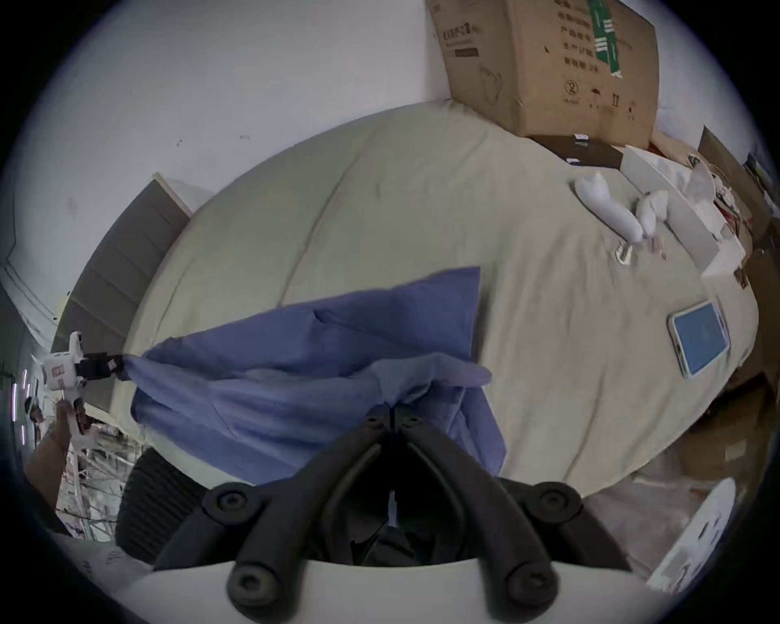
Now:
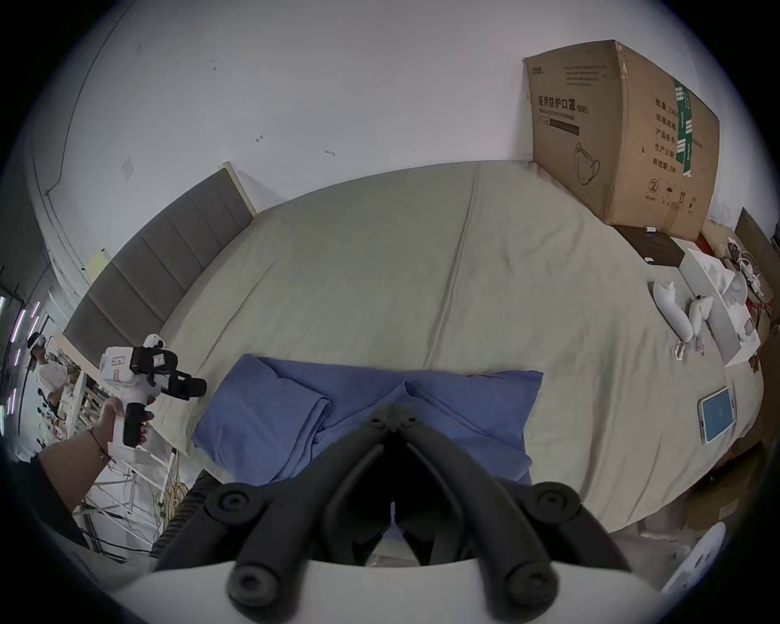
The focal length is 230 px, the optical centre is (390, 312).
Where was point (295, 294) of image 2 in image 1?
[204, 277]
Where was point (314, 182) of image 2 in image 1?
[236, 168]
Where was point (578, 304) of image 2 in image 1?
[457, 215]
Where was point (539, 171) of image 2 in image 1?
[453, 105]
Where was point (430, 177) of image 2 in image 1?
[337, 135]
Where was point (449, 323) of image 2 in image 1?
[305, 265]
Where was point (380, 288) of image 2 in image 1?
[259, 250]
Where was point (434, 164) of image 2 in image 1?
[346, 122]
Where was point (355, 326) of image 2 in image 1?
[236, 290]
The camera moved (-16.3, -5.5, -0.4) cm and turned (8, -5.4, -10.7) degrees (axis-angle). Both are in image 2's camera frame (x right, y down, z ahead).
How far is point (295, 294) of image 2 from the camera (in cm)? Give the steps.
In image 1: (204, 277)
Lens distortion: too large to triangulate
Depth by eye ≈ 46.5 cm
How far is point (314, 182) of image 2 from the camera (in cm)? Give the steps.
In image 1: (236, 168)
Lens distortion: too large to triangulate
Depth by eye ≈ 101.7 cm
